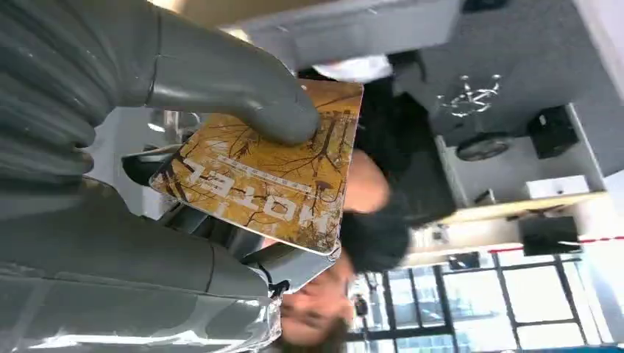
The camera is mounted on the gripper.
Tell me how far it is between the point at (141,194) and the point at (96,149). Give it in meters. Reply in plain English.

Somewhere around 0.25 m.

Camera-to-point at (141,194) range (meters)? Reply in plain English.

I'd say 1.37 m.

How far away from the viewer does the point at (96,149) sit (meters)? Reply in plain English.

About 1.32 m.

